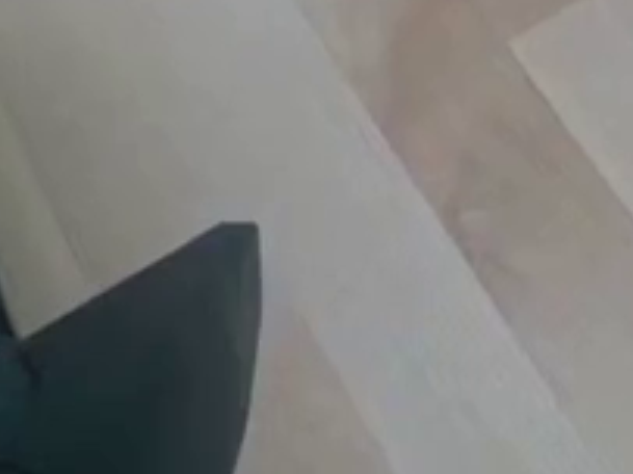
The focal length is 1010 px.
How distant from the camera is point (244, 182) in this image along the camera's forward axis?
11.67 inches

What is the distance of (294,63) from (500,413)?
0.387ft

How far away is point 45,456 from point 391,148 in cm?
23.6

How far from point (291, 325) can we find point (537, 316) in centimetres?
6.6

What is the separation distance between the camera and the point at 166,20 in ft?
1.039

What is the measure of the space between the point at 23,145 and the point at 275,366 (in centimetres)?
10.1

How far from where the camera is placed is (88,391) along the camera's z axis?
7.3cm

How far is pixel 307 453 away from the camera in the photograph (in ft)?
0.884

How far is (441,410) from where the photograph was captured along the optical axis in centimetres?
26.9

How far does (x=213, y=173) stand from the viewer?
298 mm

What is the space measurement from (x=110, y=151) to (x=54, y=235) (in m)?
0.028

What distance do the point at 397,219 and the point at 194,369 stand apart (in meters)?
0.203

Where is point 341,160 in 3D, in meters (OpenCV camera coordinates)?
(0.008, -0.022, 0.295)

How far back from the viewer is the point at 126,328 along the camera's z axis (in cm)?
8.2

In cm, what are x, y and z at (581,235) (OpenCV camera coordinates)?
(7.4, 0.0, 28.0)

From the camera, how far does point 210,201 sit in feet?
0.969

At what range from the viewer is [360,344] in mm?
277

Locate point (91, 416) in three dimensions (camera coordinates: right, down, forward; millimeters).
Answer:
(-14, 11, 70)

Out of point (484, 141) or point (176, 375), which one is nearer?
point (176, 375)
